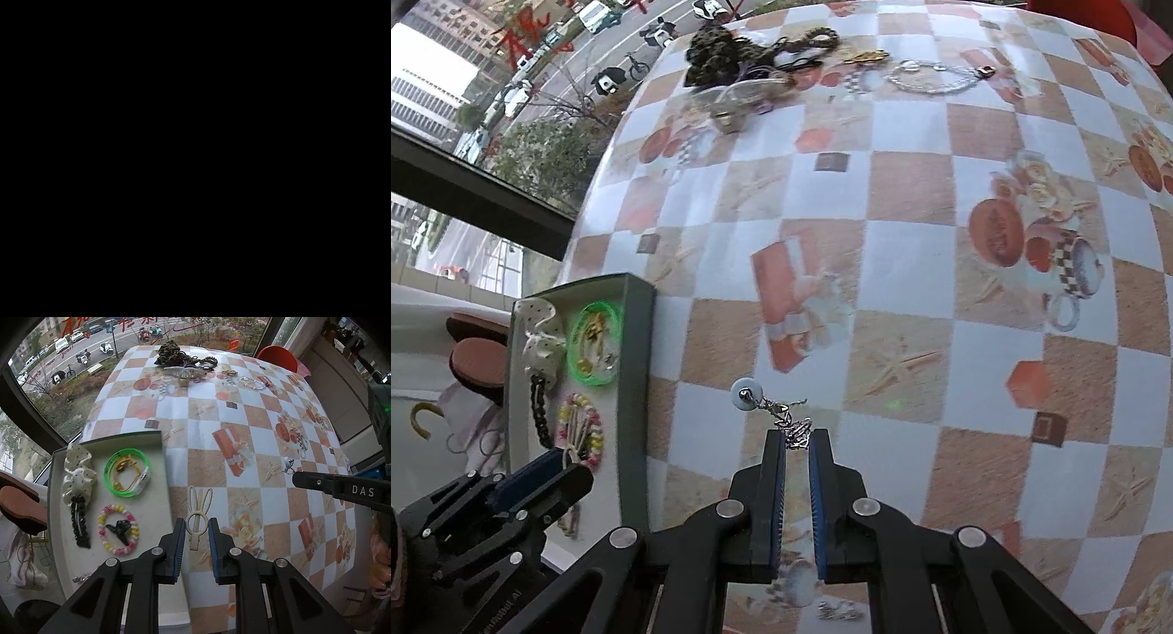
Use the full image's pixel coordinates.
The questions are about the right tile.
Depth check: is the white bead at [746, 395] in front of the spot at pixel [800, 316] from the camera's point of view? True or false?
true
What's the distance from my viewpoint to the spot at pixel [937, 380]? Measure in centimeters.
about 19.4 cm
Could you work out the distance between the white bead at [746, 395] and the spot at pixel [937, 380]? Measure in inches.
about 5.0 in
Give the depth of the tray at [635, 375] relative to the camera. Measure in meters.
about 0.253 m
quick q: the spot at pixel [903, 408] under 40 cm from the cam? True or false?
true
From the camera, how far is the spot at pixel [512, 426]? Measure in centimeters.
about 29.7 cm
